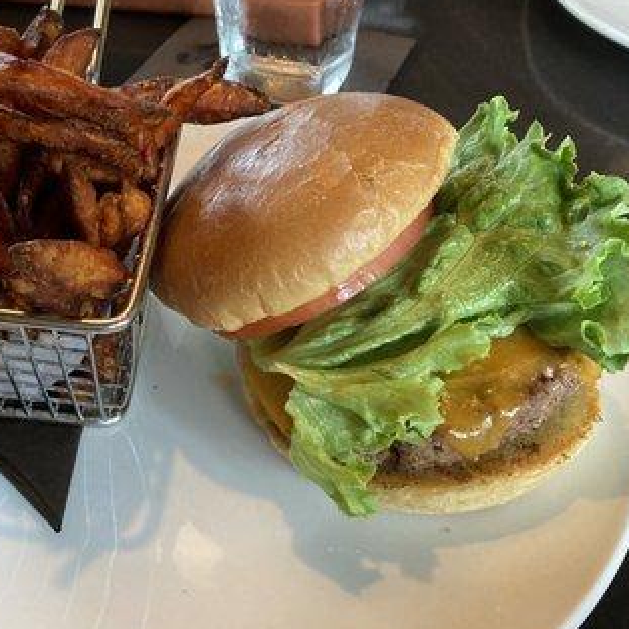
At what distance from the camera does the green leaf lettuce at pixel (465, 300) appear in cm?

42.0

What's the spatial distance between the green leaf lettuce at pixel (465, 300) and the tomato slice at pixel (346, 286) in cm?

3.7

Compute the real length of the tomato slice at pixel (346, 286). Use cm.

7.4

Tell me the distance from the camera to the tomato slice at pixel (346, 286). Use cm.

42.3

